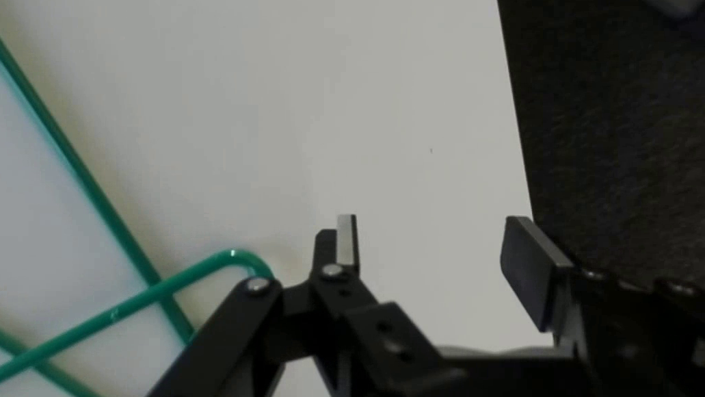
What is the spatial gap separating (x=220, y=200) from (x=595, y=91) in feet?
3.079

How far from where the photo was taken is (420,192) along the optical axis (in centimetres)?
26.2

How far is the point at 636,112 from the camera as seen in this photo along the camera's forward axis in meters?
0.984

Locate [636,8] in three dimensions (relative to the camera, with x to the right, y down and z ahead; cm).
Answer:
(56.0, -37.4, 92.9)

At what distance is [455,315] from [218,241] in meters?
0.145

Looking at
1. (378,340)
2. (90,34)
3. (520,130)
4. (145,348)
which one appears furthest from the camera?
(520,130)

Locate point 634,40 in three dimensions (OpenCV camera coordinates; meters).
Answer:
(0.564, -0.317, 0.947)

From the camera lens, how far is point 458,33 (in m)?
0.241

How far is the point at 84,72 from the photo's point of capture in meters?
0.245

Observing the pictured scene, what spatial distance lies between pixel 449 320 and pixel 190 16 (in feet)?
0.731

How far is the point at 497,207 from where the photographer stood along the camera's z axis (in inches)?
10.40

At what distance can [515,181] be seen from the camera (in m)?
0.261

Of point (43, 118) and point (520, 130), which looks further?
point (520, 130)

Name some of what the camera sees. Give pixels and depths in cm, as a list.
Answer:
- white table (318,77): 24.6 cm
- green tube (72,153): 25.1 cm

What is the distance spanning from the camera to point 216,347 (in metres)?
0.096

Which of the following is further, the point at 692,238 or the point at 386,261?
the point at 692,238

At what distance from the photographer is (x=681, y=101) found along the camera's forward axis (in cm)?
97.9

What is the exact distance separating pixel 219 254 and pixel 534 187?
2.913 feet
